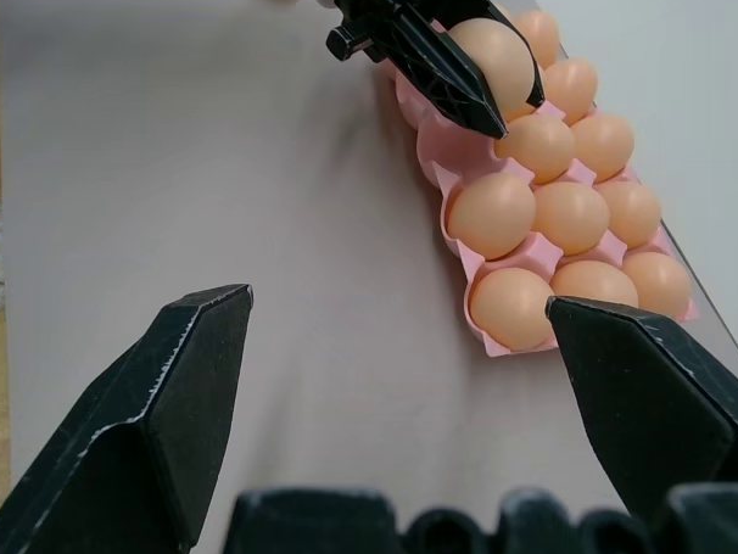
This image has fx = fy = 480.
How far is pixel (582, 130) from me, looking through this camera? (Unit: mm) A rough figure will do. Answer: 283 mm
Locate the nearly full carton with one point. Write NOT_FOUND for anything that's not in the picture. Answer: (437, 166)
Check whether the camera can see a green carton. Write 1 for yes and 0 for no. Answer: 0
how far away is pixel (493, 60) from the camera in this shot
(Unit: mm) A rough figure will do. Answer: 218 mm
